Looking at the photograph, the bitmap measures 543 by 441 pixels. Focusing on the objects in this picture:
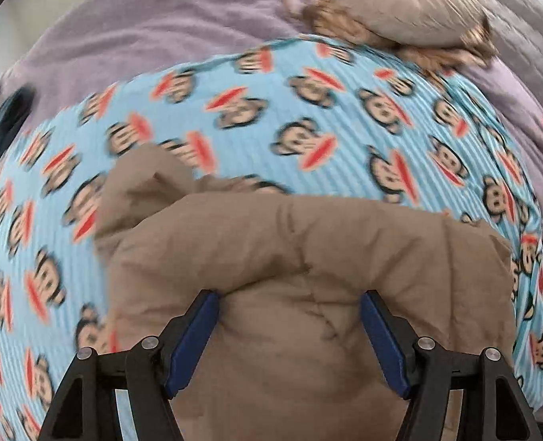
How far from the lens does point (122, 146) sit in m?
0.28

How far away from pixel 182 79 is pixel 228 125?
0.14 metres

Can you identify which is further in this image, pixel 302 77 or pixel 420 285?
pixel 302 77

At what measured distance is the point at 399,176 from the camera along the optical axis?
27.0 cm

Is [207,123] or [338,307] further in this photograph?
[207,123]

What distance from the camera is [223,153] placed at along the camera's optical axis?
11.13 inches

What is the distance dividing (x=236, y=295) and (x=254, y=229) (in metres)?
0.04

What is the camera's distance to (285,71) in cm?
34.8

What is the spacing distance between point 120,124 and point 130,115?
0.067ft

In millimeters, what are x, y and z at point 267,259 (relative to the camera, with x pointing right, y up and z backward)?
(-2, -18, -117)

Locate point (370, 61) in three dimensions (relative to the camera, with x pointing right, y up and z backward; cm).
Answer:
(17.7, 30.0, -36.1)

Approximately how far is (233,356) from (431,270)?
0.358 ft

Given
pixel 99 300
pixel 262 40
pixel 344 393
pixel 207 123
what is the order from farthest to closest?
pixel 262 40
pixel 207 123
pixel 99 300
pixel 344 393

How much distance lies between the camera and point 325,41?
1.185ft

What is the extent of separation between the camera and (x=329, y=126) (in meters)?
0.30

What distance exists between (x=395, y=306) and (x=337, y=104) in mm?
295

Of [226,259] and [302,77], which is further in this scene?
[302,77]

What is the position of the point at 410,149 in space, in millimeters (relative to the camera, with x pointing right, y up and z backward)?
(186, 99, -286)

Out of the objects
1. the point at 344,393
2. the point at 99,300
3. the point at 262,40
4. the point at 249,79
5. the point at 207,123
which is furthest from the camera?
the point at 262,40

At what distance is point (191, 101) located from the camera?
316 millimetres

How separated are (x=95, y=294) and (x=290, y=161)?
0.865 ft

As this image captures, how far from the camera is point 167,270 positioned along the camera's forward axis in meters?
0.12

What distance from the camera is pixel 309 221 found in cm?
12.0
